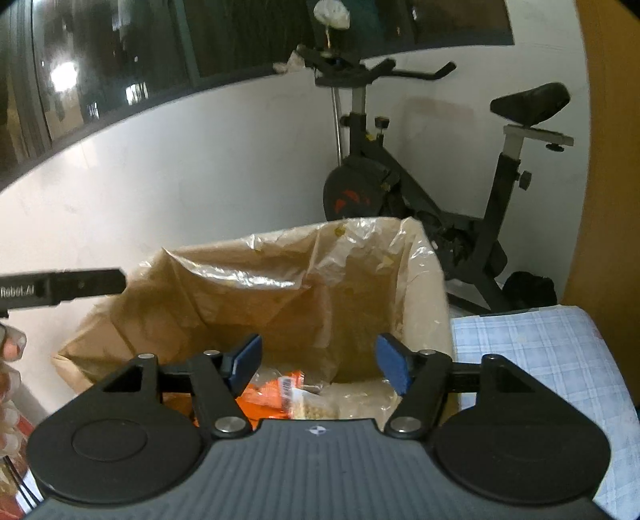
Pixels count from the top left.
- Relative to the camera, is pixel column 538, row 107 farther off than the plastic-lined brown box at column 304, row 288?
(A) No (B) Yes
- (B) Yes
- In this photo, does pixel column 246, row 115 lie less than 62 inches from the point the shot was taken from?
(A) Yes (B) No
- (A) Yes
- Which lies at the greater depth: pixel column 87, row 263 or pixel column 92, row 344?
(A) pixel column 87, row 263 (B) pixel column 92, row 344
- (A) pixel column 87, row 263
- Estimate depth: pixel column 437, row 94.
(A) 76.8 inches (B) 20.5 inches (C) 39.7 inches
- (C) 39.7 inches
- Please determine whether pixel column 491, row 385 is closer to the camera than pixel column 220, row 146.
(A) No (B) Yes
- (B) Yes
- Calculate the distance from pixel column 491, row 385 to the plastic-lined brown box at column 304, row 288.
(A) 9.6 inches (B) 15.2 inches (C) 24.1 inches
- (A) 9.6 inches
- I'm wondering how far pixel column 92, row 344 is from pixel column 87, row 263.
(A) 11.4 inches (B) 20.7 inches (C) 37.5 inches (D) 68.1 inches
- (C) 37.5 inches
